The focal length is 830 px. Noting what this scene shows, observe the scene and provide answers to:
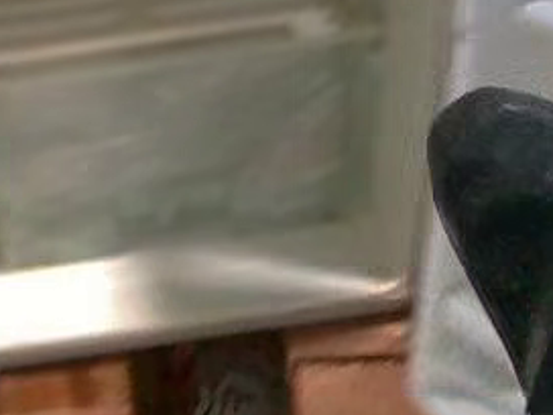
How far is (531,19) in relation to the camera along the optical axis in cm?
43.3

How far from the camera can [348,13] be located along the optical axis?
0.701m

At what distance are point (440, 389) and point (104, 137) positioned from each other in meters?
0.342

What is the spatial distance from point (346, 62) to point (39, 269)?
356 millimetres

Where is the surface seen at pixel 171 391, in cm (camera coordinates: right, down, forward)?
(-12.3, 20.9, 97.2)

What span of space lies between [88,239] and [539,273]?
0.744 meters

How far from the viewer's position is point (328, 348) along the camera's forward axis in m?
0.819

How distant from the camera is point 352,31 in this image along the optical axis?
2.273 feet

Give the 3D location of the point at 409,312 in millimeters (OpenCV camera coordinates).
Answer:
(122, 96, 828)

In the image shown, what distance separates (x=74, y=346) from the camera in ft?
2.464

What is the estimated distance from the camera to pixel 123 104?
2.317ft

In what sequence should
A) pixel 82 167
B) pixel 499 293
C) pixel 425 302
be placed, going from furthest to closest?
pixel 82 167
pixel 425 302
pixel 499 293

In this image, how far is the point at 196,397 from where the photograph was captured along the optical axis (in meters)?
0.970

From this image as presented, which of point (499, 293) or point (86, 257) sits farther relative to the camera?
point (86, 257)

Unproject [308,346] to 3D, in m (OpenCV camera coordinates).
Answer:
(0.026, 0.130, 0.819)

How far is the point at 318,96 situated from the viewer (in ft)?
2.453

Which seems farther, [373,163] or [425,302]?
[373,163]

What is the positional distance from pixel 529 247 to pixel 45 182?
0.703 m

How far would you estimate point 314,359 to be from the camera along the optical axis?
2.679 feet

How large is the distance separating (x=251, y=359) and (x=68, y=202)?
332 millimetres

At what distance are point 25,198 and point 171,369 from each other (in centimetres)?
32.3

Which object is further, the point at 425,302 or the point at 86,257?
the point at 86,257

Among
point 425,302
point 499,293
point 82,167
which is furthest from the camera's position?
point 82,167
